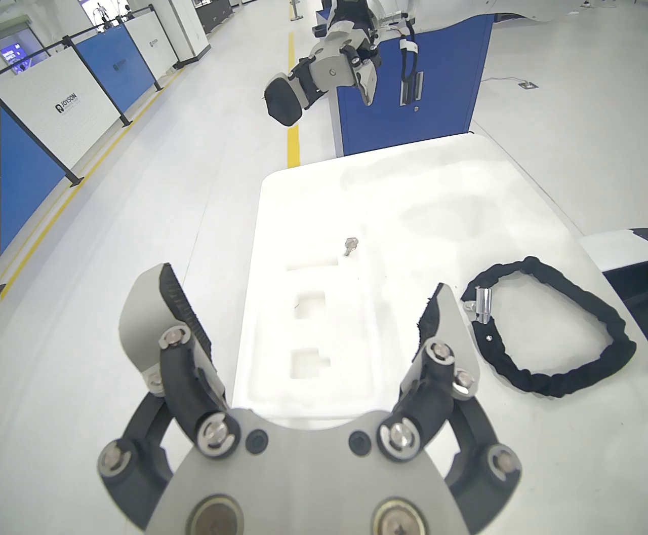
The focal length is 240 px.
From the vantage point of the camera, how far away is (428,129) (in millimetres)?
1138

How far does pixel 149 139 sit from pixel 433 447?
12.603 feet

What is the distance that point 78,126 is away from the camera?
2.792 m

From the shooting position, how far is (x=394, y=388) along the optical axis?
32.2 centimetres

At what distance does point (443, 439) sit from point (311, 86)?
464 mm

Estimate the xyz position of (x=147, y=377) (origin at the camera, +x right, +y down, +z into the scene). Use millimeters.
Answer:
(-56, 36, 80)

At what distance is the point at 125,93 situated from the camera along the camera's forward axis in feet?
11.568

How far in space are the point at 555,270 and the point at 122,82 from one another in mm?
5378

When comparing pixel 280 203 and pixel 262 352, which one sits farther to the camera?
pixel 280 203

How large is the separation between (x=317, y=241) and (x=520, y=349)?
35.6 cm

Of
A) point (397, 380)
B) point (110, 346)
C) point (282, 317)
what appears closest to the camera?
point (397, 380)

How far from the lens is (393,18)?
29.3 cm

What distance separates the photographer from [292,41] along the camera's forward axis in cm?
388.1

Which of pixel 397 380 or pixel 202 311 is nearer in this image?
pixel 397 380

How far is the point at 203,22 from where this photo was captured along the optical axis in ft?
16.894

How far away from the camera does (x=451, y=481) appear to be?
6.4 cm

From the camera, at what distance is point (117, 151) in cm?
292.7

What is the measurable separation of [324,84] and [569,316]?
1.521 ft

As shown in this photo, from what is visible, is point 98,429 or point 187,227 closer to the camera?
point 98,429

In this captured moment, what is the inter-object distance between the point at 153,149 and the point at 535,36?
15.421 ft

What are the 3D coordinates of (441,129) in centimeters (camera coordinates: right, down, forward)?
(63.3, -68.9, 113.7)

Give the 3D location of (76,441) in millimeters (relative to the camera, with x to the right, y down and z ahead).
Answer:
(-1036, 747, 962)

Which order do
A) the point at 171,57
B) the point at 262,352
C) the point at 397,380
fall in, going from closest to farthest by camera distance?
the point at 397,380 < the point at 262,352 < the point at 171,57
